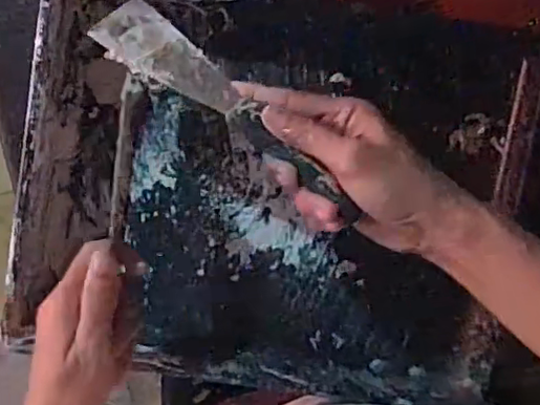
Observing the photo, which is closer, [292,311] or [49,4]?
[49,4]

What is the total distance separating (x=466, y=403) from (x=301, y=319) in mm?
132

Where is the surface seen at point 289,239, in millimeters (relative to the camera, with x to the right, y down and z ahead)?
(13, 28, 499)

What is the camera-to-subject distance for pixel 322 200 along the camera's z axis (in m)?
0.378

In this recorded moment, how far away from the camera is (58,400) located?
34.4cm

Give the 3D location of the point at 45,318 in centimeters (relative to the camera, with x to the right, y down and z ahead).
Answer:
(-13.5, 7.0, 36.7)

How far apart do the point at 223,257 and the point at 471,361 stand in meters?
0.196

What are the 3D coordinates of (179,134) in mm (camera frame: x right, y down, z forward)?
(-70, -52, 481)

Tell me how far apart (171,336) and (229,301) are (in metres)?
0.052

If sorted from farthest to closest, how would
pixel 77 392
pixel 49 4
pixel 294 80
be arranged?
1. pixel 294 80
2. pixel 49 4
3. pixel 77 392

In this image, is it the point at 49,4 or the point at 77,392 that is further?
the point at 49,4

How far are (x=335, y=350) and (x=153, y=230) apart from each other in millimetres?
167

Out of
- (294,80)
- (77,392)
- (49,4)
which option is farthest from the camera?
(294,80)

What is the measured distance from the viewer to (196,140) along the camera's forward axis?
0.478 meters

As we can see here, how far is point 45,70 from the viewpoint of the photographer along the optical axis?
411 millimetres

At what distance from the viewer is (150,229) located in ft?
1.624

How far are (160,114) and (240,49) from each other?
0.259 ft

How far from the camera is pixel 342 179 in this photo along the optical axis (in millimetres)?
374

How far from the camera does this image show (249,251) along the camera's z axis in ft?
1.624

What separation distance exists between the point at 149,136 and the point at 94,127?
0.149ft

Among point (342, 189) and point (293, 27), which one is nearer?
point (342, 189)

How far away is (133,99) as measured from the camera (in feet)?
1.584

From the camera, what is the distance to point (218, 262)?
0.491 metres
